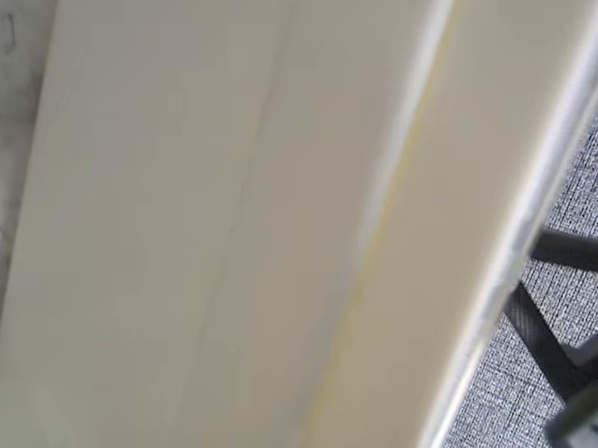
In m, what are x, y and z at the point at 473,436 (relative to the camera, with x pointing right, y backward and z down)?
(0.259, -0.755, 0.308)

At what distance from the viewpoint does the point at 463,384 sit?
7.8 centimetres

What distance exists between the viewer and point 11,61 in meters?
0.085

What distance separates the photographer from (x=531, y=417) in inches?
28.68

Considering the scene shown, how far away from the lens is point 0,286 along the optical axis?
94mm

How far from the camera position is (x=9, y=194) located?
0.298 feet

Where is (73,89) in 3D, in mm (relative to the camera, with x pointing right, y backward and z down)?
(-44, -88, -24)

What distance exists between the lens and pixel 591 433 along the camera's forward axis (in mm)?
102

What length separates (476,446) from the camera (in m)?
0.751

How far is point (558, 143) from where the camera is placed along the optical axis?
0.070 m

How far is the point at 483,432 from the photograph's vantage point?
750 millimetres

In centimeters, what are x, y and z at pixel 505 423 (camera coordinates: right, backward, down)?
(29.7, -74.0, 28.1)
